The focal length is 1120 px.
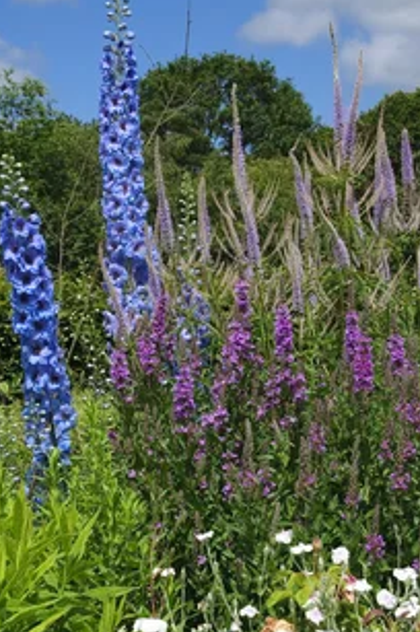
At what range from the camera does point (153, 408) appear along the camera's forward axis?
4600mm

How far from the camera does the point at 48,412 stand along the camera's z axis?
5198 millimetres

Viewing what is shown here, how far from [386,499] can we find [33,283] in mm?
1880

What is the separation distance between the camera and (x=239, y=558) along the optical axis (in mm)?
4116

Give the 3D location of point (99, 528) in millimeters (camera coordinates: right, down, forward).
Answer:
(-425, 818, 4283)

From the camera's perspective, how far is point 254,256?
623 cm

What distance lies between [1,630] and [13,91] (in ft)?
166

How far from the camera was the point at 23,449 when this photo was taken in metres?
5.74

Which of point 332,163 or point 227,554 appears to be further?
point 332,163

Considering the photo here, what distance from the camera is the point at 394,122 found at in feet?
107

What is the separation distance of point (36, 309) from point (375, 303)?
2.33 meters

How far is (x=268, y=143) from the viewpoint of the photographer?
5496 centimetres

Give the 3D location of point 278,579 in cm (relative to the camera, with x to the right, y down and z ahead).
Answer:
(22, 84, 355)

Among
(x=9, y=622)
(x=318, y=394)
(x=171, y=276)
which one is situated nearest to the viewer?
(x=9, y=622)

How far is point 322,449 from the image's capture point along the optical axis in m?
4.25

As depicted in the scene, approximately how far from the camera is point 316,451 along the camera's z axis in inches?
167

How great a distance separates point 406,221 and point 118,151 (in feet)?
7.40

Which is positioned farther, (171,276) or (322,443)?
(171,276)

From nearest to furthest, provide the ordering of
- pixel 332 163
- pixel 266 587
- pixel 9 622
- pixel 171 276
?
pixel 9 622 < pixel 266 587 < pixel 171 276 < pixel 332 163

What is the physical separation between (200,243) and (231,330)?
183 cm

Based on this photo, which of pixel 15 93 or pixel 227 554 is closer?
pixel 227 554

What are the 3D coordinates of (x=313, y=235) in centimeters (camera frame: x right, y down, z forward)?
(64, -49, 705)

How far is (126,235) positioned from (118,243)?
89 millimetres
